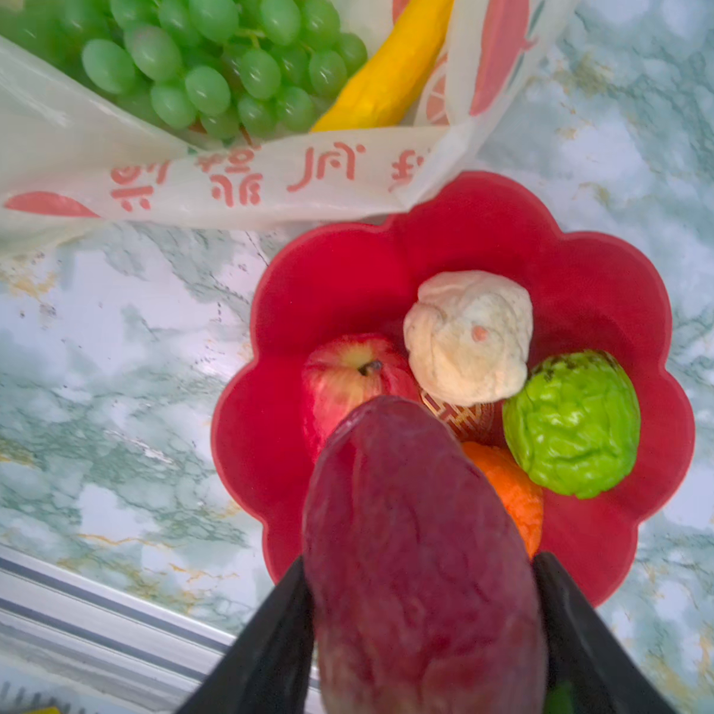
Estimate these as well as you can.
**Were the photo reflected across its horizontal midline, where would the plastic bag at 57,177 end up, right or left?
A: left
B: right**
A

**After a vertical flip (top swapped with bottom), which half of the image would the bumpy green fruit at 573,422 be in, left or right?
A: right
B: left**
A

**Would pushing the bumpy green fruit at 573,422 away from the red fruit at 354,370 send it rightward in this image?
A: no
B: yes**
B

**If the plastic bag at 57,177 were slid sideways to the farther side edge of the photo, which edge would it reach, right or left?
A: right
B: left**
A

